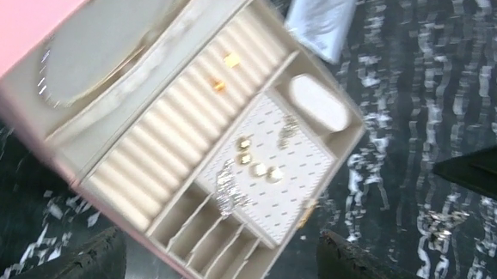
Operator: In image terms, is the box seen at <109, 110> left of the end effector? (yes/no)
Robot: yes
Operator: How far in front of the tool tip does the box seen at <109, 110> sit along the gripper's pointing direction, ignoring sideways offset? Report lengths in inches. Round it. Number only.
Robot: 5
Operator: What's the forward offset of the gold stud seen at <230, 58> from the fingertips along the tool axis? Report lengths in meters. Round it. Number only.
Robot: 0.22
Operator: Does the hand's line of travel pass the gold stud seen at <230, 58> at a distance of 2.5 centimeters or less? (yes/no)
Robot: no
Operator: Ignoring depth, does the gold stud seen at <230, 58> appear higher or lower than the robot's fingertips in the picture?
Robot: higher
